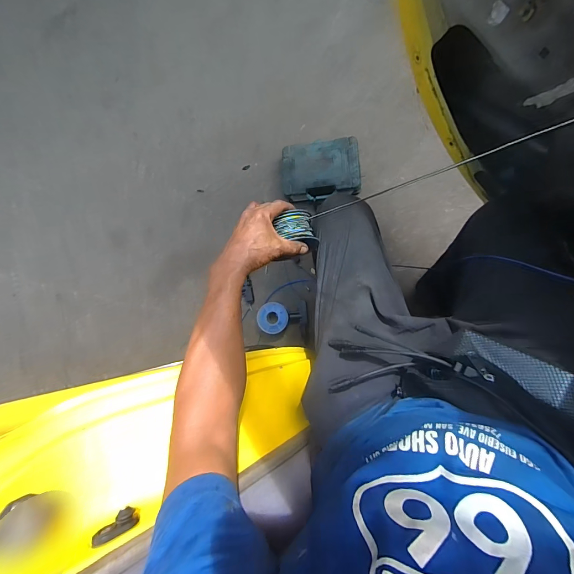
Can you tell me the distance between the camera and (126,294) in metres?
1.162

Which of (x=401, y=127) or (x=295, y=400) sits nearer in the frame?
(x=295, y=400)

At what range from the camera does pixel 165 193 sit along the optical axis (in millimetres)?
1161

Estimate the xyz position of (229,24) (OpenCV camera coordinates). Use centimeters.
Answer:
(-20.6, -93.4, 115.2)

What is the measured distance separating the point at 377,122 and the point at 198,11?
0.773m

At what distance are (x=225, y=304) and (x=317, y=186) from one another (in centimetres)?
67.8

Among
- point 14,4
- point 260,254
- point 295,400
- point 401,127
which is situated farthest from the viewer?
point 14,4

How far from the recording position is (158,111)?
3.877 ft

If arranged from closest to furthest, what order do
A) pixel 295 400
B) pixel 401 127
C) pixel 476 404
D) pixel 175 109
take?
pixel 476 404 → pixel 295 400 → pixel 401 127 → pixel 175 109

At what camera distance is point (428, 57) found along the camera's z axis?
0.549 m

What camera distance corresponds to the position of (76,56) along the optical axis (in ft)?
4.138

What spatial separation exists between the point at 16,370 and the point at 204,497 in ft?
4.396

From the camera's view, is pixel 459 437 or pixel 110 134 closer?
pixel 459 437

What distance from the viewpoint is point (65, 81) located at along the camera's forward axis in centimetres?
126.7

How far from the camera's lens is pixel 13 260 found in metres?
1.299

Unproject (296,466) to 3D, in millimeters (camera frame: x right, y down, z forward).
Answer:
(14, 259, 466)

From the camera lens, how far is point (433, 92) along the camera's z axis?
1.911ft

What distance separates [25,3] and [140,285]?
1.256 metres

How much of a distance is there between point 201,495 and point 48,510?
0.191 m

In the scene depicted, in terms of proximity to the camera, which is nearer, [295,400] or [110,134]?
[295,400]

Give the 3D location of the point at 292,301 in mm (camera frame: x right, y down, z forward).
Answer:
(19, 48, 1052)

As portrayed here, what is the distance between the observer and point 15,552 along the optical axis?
1.012ft

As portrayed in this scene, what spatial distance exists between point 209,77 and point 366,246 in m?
0.991
